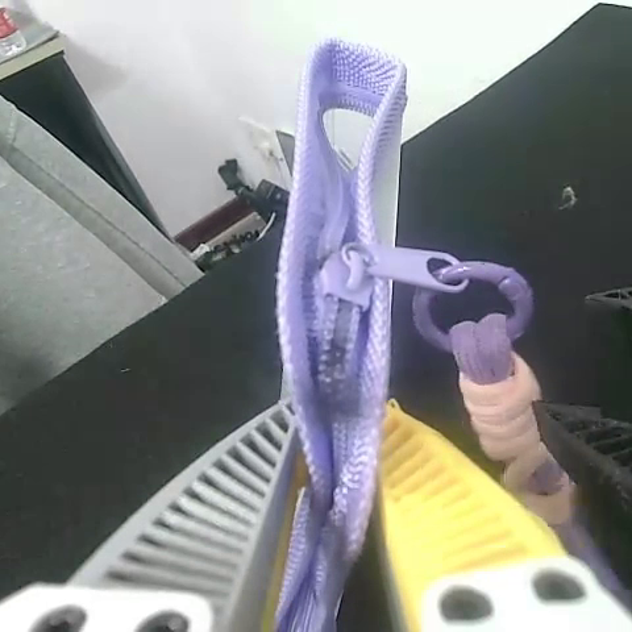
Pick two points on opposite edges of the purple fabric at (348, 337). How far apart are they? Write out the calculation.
True span ≈ 2.0 cm
Opposite edges: (279, 334), (388, 340)
Span in pixels = sqrt((388 - 279)^2 + (340 - 334)^2) = 109 px
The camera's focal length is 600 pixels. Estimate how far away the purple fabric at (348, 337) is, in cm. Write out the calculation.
Depth = focal length * true span / span in pixels = 600 * 2.0 / 109 = 11.0 cm
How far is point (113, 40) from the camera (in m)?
1.476
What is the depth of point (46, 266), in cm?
51.4
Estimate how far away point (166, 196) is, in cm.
175.4
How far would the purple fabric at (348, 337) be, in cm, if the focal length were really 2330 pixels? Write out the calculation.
Depth = focal length * true span / span in pixels = 2330 * 2.0 / 109 = 42.8 cm
